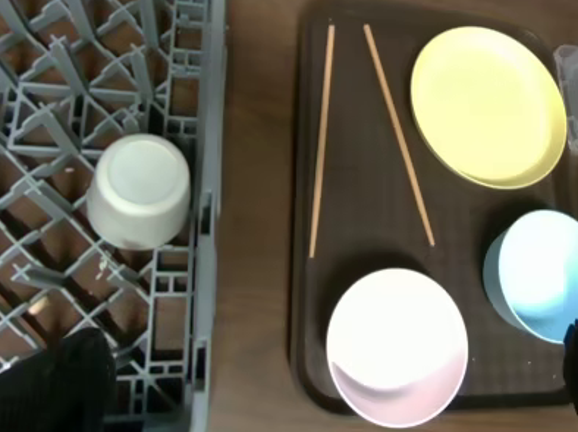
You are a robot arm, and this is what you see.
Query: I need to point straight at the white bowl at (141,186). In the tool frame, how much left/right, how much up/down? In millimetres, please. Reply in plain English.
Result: Aligning the claw with the white bowl at (141,186) in the gripper's own frame takes 122mm left and 64mm down.
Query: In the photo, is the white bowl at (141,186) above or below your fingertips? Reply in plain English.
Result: In the photo, the white bowl at (141,186) is above the fingertips.
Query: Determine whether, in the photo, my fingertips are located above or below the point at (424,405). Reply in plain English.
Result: The fingertips appear above the point at (424,405) in the photo.
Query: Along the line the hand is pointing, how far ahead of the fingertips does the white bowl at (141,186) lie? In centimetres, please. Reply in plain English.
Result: The gripper's remaining advance to be level with the white bowl at (141,186) is 20.0cm.
